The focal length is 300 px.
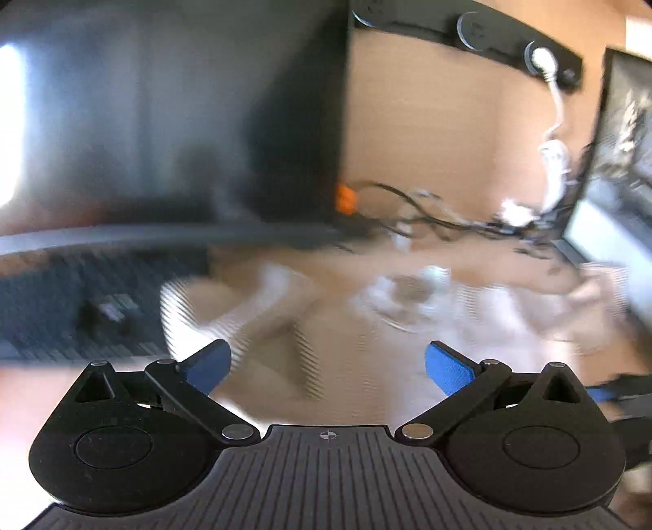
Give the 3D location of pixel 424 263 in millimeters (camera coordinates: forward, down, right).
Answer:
(391, -8, 128)

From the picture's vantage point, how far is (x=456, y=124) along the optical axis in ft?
1.265

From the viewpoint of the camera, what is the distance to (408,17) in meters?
0.271

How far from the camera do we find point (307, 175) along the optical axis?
0.224 meters

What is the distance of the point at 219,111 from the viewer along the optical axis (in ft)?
0.623

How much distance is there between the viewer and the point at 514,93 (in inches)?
13.87

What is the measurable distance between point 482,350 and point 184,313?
0.901 ft

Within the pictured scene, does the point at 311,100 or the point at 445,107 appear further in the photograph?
the point at 445,107

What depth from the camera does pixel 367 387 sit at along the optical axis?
233mm

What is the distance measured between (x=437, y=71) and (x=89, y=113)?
1.353ft

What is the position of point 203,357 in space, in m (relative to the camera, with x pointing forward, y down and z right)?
(0.104, 0.033, -0.046)

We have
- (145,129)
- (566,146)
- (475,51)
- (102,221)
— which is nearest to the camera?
(145,129)

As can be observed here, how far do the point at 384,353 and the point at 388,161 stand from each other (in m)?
0.277

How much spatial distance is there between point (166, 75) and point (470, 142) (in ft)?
1.373

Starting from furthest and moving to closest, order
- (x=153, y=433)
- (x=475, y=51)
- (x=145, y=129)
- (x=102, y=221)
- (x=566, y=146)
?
(x=566, y=146), (x=475, y=51), (x=102, y=221), (x=145, y=129), (x=153, y=433)

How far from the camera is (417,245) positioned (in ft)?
1.380

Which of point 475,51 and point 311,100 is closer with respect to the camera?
point 311,100

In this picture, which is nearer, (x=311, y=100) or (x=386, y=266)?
(x=311, y=100)

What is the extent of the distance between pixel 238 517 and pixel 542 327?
1.227ft

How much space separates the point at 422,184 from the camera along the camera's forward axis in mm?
440

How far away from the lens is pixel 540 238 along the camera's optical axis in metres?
0.460

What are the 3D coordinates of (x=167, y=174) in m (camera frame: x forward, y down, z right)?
(0.209, -0.076, -0.127)

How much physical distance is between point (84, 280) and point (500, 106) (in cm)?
59.6
